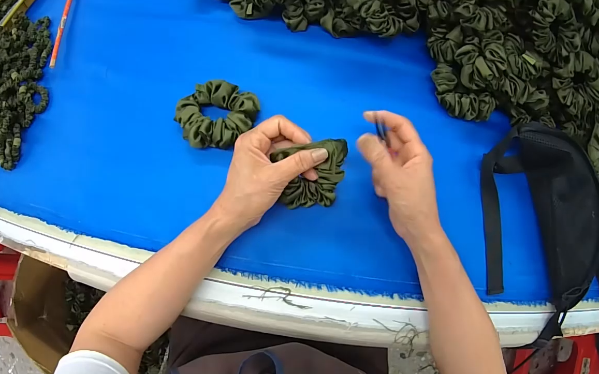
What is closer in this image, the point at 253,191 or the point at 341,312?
the point at 253,191

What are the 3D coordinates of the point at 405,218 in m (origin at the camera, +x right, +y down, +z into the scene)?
(0.105, 0.030, 0.300)

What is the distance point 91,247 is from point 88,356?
168mm

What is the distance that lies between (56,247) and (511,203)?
654 mm

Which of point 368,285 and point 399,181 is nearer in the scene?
point 399,181

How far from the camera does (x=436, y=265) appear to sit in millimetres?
297

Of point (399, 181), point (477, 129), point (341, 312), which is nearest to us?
point (399, 181)

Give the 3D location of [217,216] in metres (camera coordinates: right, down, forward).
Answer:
(-0.078, 0.028, 0.297)

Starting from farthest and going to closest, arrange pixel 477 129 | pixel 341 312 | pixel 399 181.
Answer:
pixel 477 129 > pixel 341 312 > pixel 399 181

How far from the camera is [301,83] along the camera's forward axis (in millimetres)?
430

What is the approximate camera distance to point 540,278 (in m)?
0.35

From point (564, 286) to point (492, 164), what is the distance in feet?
0.67

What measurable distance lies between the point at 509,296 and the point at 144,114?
574mm

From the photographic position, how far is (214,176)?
38.4 centimetres

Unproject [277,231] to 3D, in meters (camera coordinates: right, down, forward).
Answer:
(-0.025, 0.051, 0.363)

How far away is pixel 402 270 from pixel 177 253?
256 mm

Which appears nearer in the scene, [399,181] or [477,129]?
[399,181]

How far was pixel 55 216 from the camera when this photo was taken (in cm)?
36.4

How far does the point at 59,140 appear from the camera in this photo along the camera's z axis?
0.41 m

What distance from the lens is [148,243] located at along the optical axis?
356 mm

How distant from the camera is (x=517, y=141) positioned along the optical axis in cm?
35.6

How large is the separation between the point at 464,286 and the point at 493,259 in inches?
4.28

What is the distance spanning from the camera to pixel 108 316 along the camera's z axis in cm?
28.0
